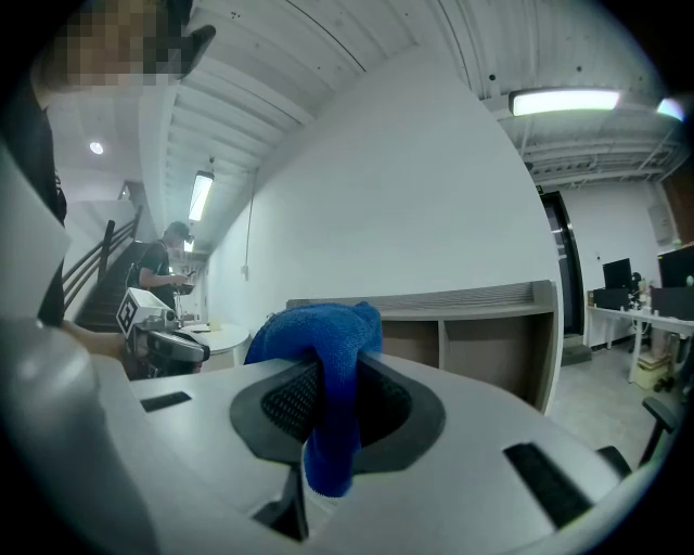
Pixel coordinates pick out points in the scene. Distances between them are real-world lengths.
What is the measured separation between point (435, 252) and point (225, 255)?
288.1cm

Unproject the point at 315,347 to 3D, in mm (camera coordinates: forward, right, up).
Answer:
(91, -18, -44)

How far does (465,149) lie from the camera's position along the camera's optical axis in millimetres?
410

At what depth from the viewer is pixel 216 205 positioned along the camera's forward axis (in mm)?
2260

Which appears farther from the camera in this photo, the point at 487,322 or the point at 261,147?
the point at 261,147

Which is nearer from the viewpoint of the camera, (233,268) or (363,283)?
(363,283)

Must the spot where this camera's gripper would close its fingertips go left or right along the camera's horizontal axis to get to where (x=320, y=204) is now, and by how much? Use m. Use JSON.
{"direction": "left", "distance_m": 0.133}

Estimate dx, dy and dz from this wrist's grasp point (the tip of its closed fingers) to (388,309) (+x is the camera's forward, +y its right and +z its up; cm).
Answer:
(43.8, 15.4, -7.1)

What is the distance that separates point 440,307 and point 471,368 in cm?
20.2

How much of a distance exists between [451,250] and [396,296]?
22.9 centimetres

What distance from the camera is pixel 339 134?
31.99 inches

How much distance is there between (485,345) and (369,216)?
600 mm

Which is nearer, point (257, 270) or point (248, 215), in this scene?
point (257, 270)

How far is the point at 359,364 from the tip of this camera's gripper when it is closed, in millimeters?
23

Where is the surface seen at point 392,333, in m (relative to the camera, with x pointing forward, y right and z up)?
(0.541, 0.161, -0.210)

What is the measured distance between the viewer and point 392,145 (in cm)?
59.5

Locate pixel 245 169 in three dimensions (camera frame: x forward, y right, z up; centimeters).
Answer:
(170.0, -129.1, 133.7)

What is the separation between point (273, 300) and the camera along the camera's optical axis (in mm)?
1083

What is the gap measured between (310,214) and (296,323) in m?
0.902

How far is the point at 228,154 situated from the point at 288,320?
2.301m

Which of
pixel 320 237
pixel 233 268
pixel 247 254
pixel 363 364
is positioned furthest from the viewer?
pixel 233 268

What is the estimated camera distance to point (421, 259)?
501 millimetres

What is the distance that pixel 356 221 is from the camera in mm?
683

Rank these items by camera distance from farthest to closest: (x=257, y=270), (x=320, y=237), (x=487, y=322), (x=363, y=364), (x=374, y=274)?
1. (x=257, y=270)
2. (x=320, y=237)
3. (x=374, y=274)
4. (x=487, y=322)
5. (x=363, y=364)

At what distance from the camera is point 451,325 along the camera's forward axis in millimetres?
408

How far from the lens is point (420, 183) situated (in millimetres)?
516

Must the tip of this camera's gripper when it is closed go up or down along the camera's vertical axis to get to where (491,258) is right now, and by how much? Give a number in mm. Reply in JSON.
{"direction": "up", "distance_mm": 95}
